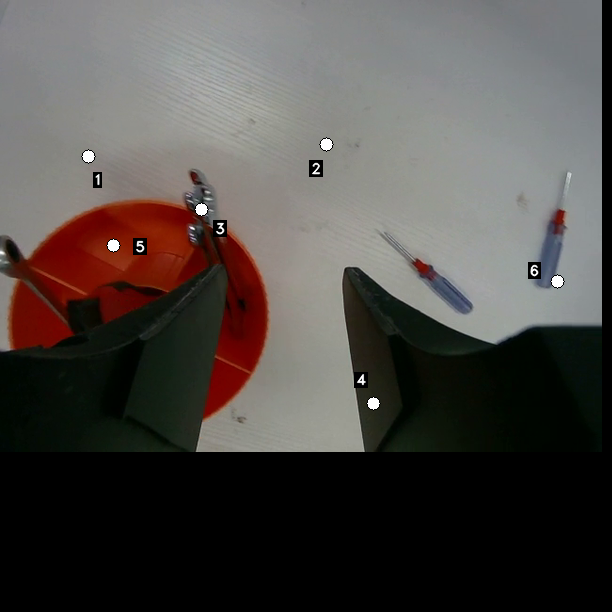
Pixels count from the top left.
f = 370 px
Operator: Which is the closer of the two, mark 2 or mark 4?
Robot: Mark 4.
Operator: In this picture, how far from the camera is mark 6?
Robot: 40.2 centimeters.
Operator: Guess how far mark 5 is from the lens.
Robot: 26.9 centimeters.
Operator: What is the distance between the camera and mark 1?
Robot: 28.7 centimeters.
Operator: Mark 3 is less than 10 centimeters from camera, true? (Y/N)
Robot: N.
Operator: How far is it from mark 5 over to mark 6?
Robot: 44.6 centimeters.
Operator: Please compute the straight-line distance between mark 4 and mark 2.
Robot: 26.2 centimeters.
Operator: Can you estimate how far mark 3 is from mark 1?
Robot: 15.7 centimeters.
